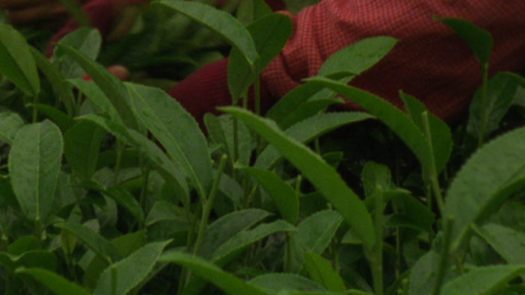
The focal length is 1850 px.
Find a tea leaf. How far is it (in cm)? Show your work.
Pixel: (315, 174)
Opposite edges: (231, 107), (375, 231)
Span in pixels = sqrt((375 - 231)**2 + (231 - 107)**2) = 190 px
Real span ~ 10.1 cm
Distance = focal length * real span / span in pixels = 1850 * 10.1 / 190 = 98.3 cm
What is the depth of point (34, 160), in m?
1.13
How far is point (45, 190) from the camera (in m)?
1.12
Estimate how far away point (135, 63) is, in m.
1.50
